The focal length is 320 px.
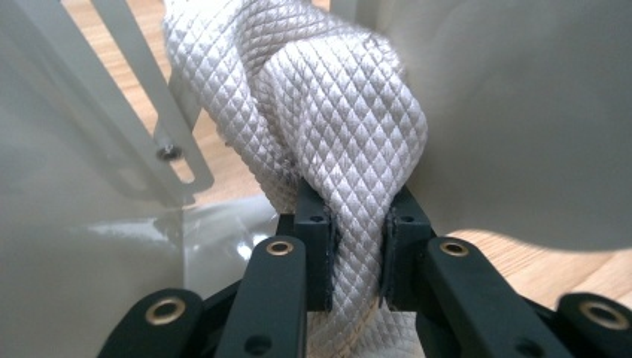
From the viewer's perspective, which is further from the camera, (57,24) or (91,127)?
(91,127)

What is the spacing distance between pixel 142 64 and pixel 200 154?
54 millimetres

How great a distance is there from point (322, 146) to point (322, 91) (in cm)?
1.4

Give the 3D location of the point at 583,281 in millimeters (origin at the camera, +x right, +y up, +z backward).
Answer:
(128, -49, -154)

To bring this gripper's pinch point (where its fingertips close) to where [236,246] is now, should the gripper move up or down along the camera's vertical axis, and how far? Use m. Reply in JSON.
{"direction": "down", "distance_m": 0.026}

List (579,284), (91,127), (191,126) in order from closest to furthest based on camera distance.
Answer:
1. (91,127)
2. (191,126)
3. (579,284)

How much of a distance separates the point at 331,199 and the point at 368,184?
0.010 m

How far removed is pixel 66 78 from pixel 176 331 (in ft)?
0.277

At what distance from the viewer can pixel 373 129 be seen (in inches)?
3.19

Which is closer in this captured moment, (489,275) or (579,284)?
(489,275)

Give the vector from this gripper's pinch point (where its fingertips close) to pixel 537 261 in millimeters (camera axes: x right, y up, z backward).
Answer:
(99, -33, -45)

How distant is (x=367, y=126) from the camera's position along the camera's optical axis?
8.1 cm

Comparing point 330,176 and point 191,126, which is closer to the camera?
point 330,176

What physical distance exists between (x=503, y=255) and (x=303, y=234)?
5.12 inches

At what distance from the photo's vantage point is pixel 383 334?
86 millimetres

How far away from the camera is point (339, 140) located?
0.270 ft

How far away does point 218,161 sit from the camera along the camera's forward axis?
185 millimetres

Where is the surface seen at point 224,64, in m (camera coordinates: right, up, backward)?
(-0.024, 0.030, -0.085)

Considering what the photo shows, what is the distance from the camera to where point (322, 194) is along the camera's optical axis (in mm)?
85

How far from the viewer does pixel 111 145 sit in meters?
0.119

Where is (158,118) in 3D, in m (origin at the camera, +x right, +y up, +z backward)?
(-0.059, 0.023, -0.120)

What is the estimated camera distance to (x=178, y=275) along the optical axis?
15.3 centimetres

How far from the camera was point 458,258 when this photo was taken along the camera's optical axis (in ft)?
0.218

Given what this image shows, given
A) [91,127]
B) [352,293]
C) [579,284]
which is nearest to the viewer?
[352,293]

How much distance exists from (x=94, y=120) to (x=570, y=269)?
214 millimetres

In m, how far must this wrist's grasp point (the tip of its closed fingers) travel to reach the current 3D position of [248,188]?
0.079

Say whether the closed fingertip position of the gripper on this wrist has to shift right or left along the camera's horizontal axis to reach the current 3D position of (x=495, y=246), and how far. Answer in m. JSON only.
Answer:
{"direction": "right", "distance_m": 0.081}
